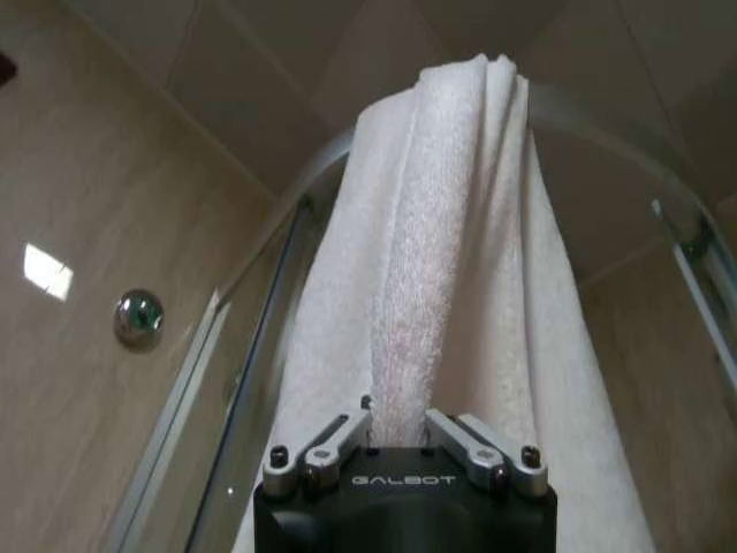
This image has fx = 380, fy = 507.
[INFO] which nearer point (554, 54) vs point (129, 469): point (129, 469)
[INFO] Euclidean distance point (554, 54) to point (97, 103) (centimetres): 105.5
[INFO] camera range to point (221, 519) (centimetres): 38.1
